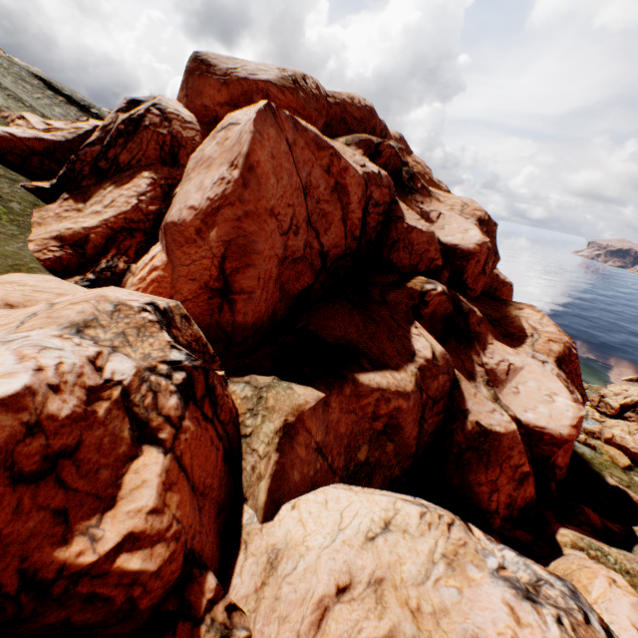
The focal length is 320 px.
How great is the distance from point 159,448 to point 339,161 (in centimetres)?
2009

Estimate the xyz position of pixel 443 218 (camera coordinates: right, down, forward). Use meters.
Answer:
(12.16, -9.82, 31.27)

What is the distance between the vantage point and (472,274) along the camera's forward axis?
101 ft

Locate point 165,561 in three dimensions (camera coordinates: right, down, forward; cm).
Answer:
(-280, 445, 584)

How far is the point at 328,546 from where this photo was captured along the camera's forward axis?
748 cm

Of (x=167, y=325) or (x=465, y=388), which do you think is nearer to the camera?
(x=167, y=325)

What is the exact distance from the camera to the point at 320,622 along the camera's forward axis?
6.48 metres

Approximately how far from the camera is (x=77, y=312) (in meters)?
8.24

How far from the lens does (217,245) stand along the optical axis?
14.5 m

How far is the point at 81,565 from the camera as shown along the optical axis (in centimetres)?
486

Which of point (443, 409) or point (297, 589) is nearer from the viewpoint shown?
point (297, 589)

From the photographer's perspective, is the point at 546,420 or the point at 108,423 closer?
the point at 108,423

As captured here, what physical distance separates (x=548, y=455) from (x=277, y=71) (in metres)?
37.0

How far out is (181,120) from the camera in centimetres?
2477

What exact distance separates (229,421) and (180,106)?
28.6 m

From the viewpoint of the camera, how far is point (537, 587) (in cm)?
788

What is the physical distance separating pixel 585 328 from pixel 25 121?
10942cm

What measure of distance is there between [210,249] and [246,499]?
1042 cm

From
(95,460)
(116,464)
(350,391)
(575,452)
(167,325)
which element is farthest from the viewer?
(575,452)

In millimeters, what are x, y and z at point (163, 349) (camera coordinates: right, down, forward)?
(-4275, 838, 8797)

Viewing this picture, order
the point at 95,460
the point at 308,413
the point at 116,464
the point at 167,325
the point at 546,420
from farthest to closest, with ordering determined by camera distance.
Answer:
the point at 546,420
the point at 308,413
the point at 167,325
the point at 116,464
the point at 95,460

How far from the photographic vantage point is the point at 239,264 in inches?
581

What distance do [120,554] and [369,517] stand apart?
18.0 ft
